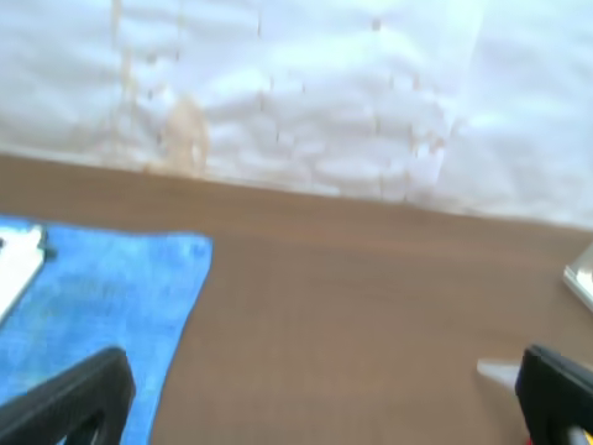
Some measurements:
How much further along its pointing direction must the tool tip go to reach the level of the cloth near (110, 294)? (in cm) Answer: ~20.9 centimeters
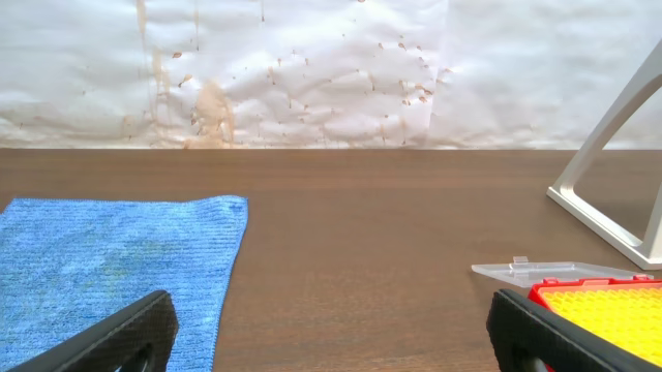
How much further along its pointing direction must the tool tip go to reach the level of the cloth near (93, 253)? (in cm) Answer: ~19.7 centimeters
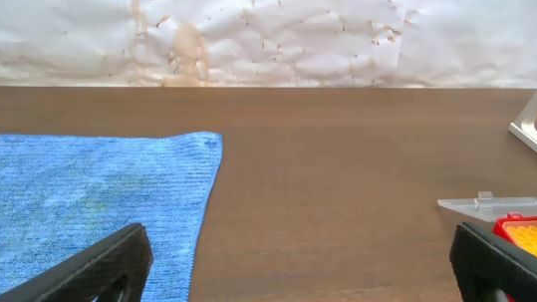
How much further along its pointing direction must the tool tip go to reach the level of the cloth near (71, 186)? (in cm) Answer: ~20.0 centimeters
